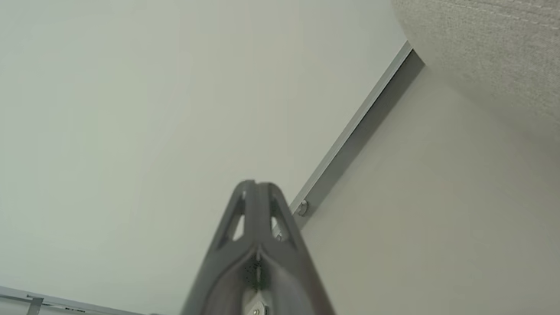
[request] what depth is the spot at pixel (x=472, y=249) at
[centimetres] No need to be exact.
[reply] 53
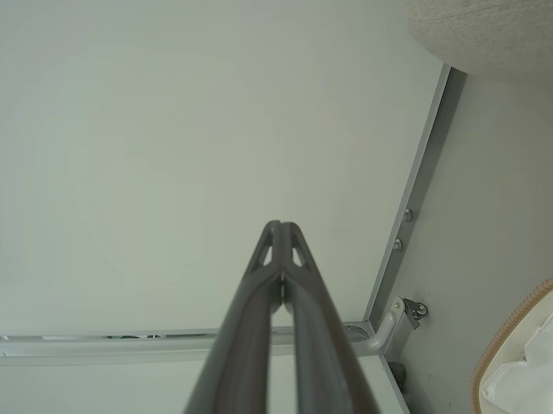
[request] what depth is the spot at pixel (x=478, y=386) at
[centimetres] No need to be exact.
[reply] 40
